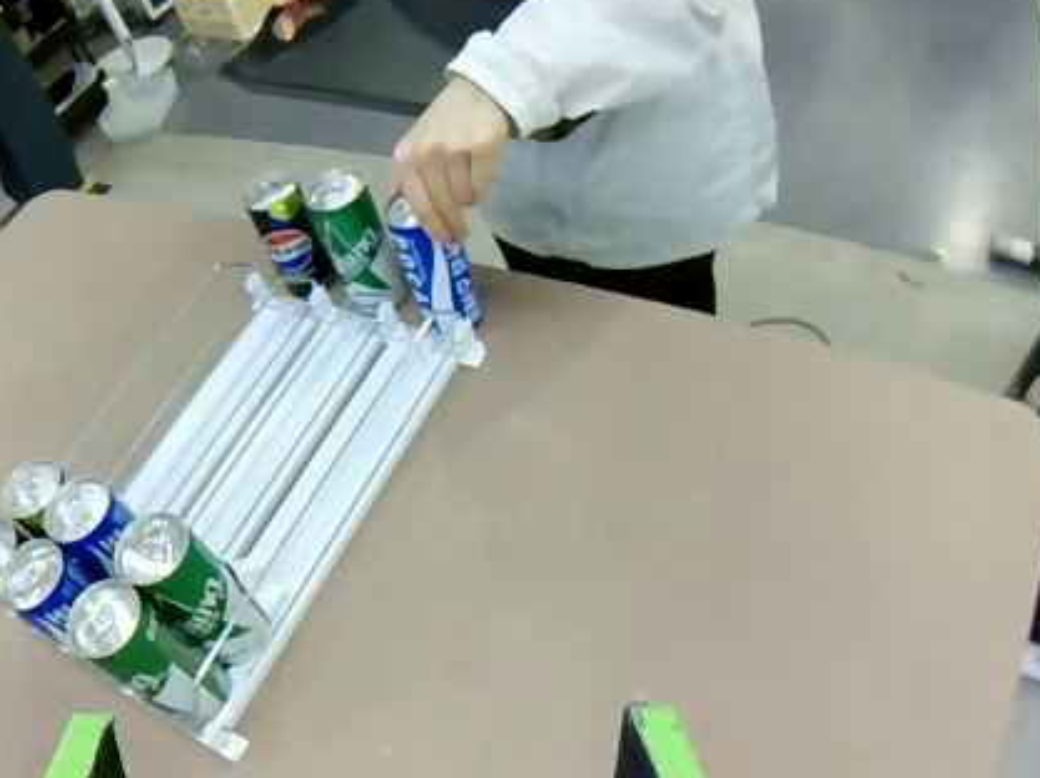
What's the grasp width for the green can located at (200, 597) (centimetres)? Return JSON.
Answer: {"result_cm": 5.1}
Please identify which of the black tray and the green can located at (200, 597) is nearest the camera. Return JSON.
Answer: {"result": "green can"}
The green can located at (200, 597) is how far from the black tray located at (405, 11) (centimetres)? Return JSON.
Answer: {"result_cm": 59.8}
